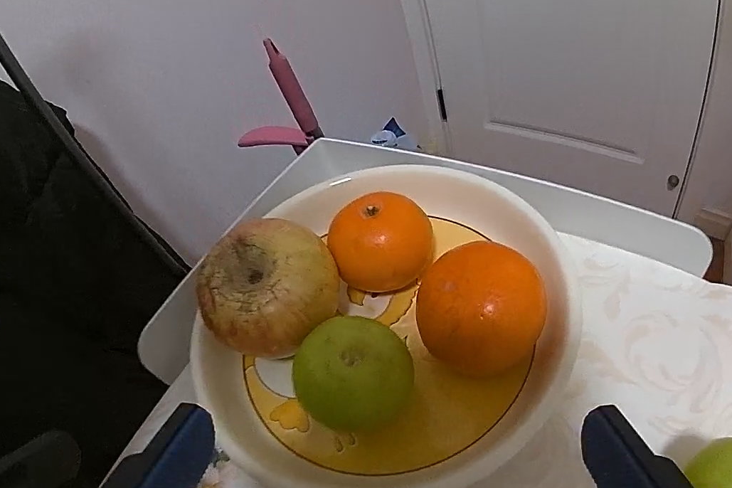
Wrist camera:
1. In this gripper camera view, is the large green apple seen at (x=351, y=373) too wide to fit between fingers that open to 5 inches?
no
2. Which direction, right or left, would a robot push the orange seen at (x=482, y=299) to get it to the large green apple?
left
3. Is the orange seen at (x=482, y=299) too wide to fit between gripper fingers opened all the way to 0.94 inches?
yes
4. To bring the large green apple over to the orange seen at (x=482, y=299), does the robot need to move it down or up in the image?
up
